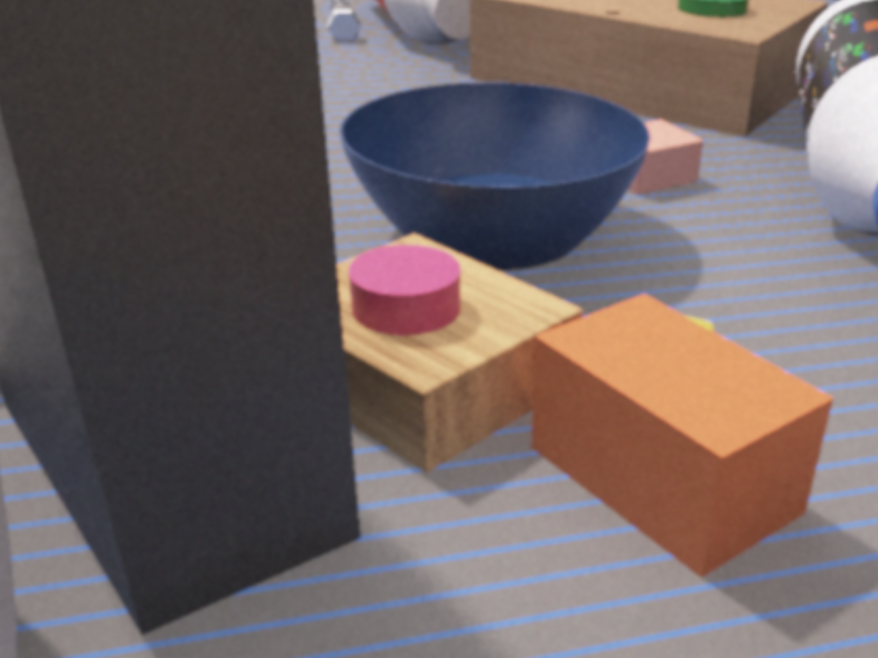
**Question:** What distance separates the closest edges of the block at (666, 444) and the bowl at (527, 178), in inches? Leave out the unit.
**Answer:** 3

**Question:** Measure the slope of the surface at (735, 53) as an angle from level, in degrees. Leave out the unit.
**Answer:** 90

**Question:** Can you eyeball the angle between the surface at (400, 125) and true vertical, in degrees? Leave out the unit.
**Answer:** 24

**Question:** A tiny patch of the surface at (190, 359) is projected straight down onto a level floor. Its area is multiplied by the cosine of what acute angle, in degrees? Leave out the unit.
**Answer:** 90

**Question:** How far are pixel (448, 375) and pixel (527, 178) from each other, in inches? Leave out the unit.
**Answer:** 7

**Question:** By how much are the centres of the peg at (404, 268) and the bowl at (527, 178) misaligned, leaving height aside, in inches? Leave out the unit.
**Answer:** 5

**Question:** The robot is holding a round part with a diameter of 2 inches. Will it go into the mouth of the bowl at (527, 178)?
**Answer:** yes

